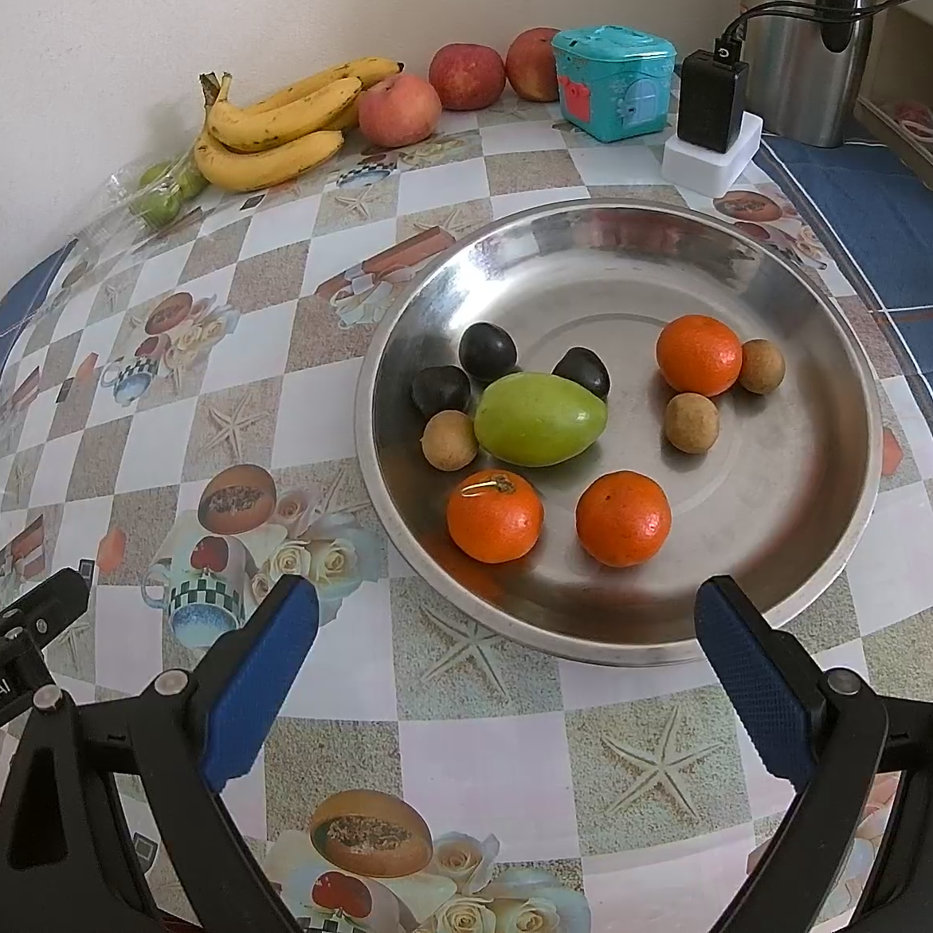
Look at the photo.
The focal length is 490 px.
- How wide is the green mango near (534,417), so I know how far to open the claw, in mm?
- Best guess: 50 millimetres.
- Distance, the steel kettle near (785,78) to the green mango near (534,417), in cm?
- Roughly 42.0 centimetres.
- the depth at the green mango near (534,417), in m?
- It's 0.191 metres away.
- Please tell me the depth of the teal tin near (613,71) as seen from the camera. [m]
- I'd say 0.273 metres.
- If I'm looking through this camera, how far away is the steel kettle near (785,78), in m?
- Roughly 0.295 metres.
